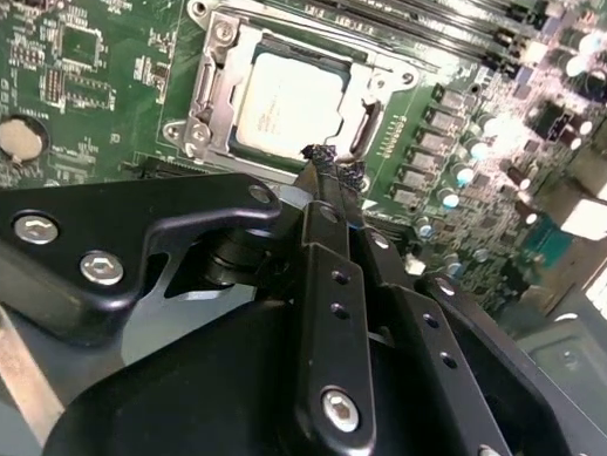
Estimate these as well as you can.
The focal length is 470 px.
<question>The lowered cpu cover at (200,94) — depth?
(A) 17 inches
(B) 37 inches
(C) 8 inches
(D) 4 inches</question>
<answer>C</answer>
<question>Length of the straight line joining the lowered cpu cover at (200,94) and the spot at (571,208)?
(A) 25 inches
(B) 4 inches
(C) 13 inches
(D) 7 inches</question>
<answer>D</answer>
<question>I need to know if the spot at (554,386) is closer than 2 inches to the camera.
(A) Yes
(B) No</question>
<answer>B</answer>
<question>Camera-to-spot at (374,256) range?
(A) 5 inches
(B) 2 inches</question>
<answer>A</answer>
